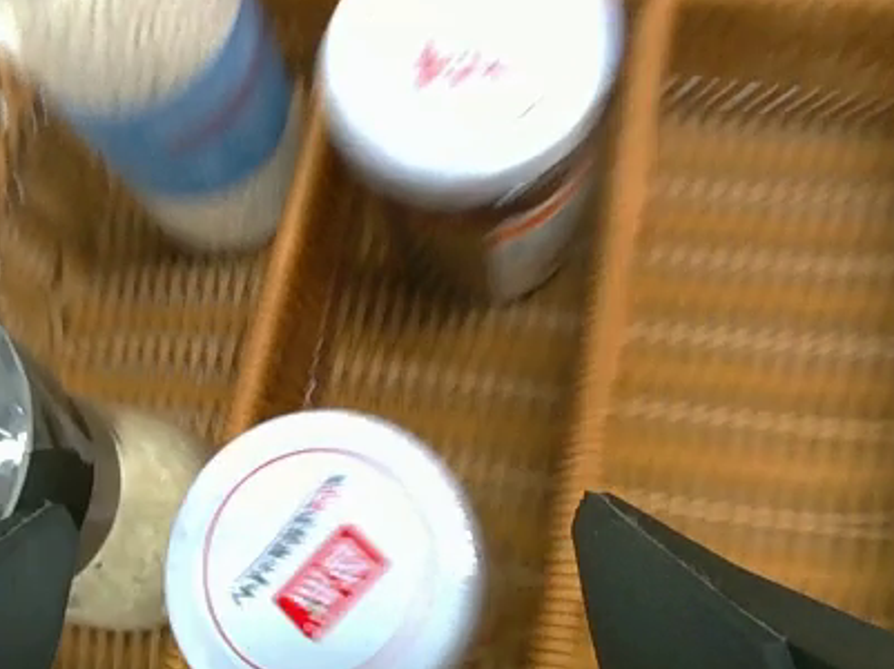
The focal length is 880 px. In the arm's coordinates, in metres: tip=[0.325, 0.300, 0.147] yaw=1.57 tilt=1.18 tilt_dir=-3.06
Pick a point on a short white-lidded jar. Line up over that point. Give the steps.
Short white-lidded jar: pixel (324, 571)
Where the gripper would land: (345, 534)
Error right in the image ≈ -0.004 m
Error up in the image ≈ -0.007 m
Image right, in the arm's axes = (cos(yaw), sin(yaw)) = (cos(1.57), sin(1.57)) = (0.001, 1.000)
Image up, in the arm's axes = (-sin(yaw), cos(yaw)) = (-1.000, 0.001)
Move = error right × image right + error up × image up = -0.004 × (0.001, 1.000) + (-0.007) × (-1.000, 0.001) = (0.007, -0.004) m
Target = tip + move = (0.325, 0.300) + (0.007, -0.004) = (0.332, 0.296) m
Length of the move = √(0.007² + (-0.004)²) = 0.008 m
Lined up before moving (within 0.02 m)? 0.008 < 0.02, so yes
